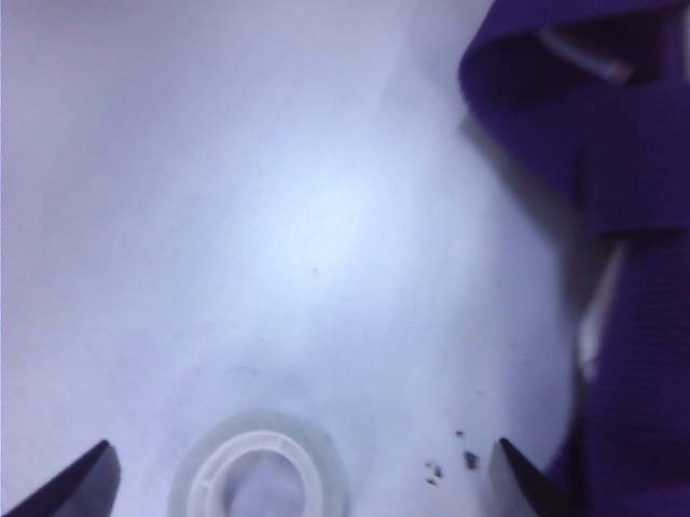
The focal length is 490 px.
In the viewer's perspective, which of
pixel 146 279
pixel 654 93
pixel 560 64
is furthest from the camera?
pixel 146 279

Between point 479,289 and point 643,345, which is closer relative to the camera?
point 643,345

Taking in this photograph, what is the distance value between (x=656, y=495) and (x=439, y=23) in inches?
6.64

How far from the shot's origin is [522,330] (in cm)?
15.7

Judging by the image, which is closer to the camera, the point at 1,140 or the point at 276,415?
the point at 276,415

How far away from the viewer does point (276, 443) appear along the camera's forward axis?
150 mm

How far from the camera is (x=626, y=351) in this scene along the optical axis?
117 millimetres

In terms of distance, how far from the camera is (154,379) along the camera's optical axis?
157 mm

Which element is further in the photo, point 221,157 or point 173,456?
point 221,157

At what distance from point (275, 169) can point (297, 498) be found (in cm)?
10.8

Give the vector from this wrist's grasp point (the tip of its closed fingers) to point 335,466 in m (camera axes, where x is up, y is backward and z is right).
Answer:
(-0.026, -0.052, 0.004)

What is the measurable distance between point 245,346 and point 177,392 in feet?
0.083

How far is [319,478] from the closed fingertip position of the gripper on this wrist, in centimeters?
5.9

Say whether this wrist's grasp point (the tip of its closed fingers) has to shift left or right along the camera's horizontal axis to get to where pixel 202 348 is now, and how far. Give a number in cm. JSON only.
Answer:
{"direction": "left", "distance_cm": 3.9}

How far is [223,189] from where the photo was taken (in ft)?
0.572

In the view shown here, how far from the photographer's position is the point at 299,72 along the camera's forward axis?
0.186 metres

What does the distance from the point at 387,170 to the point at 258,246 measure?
5.3 cm

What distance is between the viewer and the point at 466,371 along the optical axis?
154mm

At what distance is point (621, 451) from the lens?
0.364ft

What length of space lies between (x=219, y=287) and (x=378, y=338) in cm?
5.6

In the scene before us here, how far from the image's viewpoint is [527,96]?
0.155 meters

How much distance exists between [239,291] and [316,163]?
0.053 metres

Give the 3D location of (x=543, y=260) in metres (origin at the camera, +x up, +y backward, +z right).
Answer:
(-0.001, -0.163, 0.064)

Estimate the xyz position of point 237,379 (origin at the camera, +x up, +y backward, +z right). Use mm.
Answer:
(-39, -156, -36)

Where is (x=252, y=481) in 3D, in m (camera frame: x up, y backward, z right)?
(-0.068, -0.148, -0.030)

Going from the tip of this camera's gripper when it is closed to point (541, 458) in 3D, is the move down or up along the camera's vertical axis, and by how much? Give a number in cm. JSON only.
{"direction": "down", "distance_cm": 2.3}

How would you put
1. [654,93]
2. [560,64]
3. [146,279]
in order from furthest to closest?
[146,279], [560,64], [654,93]
